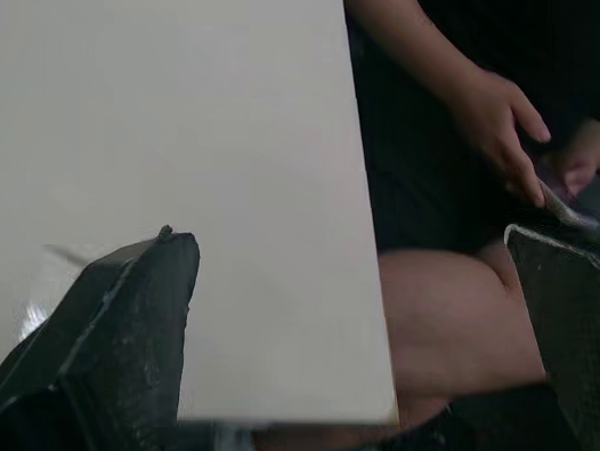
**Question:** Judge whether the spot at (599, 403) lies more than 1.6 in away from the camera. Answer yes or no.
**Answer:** Yes

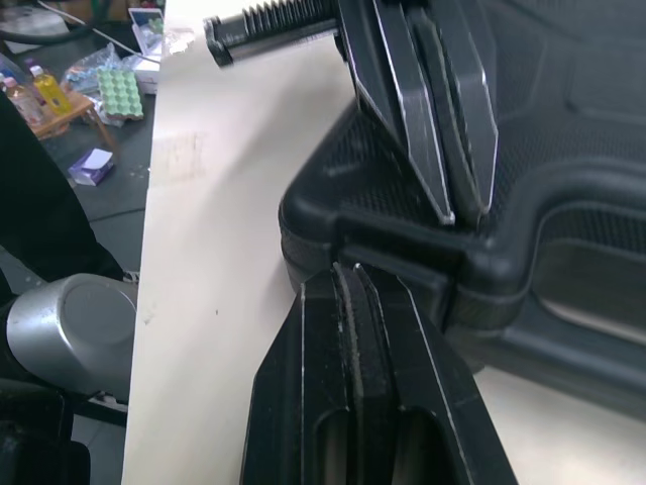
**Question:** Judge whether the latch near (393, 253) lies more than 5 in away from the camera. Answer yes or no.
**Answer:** No

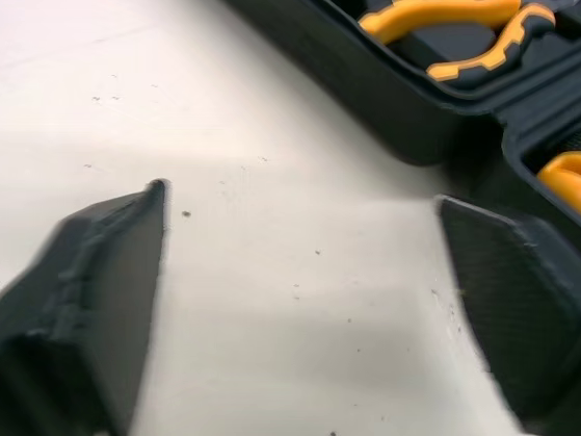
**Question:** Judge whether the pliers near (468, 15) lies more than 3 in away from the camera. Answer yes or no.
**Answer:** Yes

